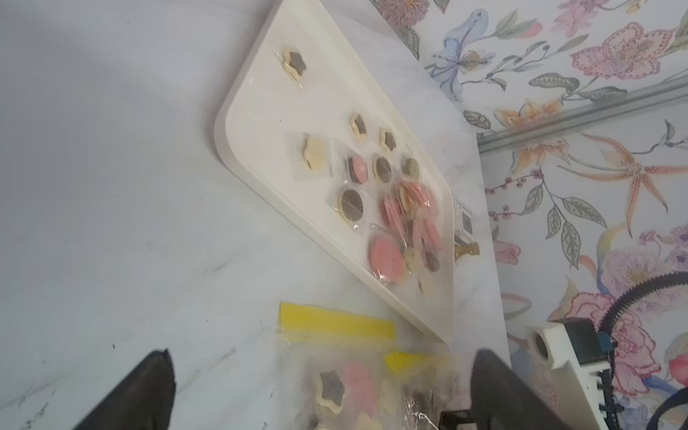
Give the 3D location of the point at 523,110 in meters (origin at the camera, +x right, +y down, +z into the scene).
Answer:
(0.400, -0.224, 0.843)

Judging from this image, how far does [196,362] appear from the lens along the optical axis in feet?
0.779

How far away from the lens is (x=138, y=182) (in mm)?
220

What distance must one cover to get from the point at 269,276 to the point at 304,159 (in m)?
0.106

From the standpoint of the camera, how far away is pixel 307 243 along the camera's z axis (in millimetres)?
335

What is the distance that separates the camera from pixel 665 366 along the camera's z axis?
687mm

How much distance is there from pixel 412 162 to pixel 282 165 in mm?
249

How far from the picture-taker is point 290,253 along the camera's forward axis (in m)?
0.318

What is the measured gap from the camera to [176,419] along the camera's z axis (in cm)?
22.4

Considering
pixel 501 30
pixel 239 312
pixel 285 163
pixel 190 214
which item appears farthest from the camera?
pixel 501 30

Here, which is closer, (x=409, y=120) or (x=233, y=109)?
(x=233, y=109)

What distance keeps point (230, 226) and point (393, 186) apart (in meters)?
0.252

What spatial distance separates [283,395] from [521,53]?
2.221 feet

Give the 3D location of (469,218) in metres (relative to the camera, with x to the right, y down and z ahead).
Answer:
(0.213, 0.000, 0.664)

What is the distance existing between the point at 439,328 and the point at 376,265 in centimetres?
15.6

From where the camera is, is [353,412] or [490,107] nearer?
[353,412]

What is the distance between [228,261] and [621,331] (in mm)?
755

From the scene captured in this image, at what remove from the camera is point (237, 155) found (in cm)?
25.5

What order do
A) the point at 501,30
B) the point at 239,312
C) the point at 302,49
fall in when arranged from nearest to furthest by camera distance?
the point at 239,312
the point at 302,49
the point at 501,30

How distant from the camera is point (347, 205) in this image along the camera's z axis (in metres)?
0.383

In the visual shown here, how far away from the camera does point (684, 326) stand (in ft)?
2.244

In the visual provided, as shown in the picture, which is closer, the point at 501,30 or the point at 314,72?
the point at 314,72

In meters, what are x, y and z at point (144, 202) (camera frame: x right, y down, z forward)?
(-0.121, -0.008, 0.222)
